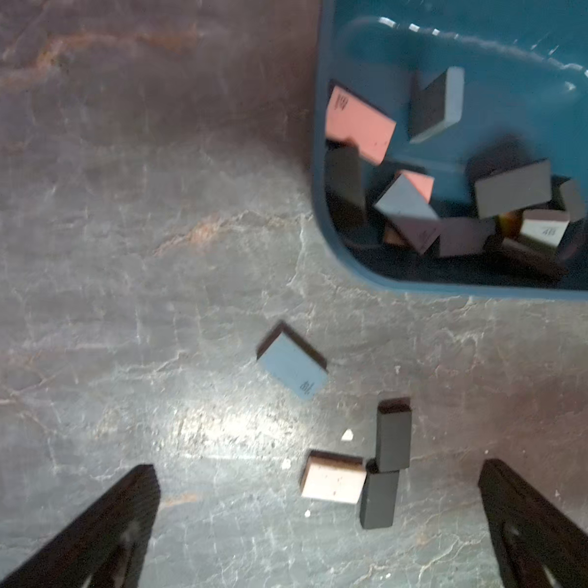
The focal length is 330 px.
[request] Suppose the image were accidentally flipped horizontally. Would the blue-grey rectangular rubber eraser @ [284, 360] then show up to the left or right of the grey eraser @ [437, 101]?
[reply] right
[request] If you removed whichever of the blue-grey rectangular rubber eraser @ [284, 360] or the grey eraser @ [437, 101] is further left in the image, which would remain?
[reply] the grey eraser
